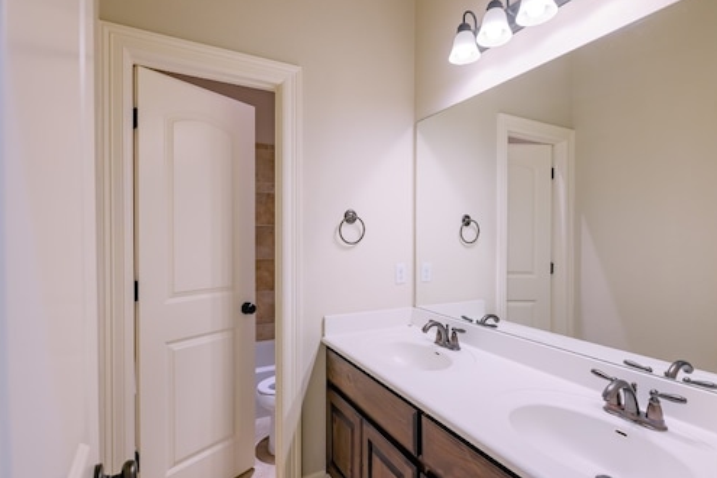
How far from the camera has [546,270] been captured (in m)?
1.44

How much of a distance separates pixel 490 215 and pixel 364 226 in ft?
2.05

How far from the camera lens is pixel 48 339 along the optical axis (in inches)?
15.6

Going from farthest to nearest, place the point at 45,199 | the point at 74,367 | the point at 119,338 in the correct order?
the point at 119,338
the point at 74,367
the point at 45,199

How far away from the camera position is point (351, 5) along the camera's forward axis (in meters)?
1.91

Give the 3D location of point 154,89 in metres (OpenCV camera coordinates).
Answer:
(-0.87, -0.64, 1.60)

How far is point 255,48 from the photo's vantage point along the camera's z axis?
5.55ft

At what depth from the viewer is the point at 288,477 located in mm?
1776

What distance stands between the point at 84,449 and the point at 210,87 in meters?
2.44

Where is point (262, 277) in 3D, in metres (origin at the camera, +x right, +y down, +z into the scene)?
(-0.87, 0.35, 3.41)

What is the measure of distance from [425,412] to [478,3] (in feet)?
5.46

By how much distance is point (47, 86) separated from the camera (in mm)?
403

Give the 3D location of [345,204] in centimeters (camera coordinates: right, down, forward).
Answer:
(-6, -17, 188)

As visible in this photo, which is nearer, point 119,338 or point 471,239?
point 119,338

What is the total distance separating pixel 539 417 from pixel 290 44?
1.82 meters

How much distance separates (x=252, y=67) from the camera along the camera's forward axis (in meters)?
1.66

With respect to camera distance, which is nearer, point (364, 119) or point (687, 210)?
point (687, 210)

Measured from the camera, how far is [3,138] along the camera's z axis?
28 centimetres

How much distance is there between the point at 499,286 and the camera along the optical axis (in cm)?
166

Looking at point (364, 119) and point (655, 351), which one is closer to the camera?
point (655, 351)

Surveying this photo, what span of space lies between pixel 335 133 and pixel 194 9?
0.77m

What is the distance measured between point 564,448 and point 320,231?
1.28m

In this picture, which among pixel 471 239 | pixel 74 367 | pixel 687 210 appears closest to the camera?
pixel 74 367
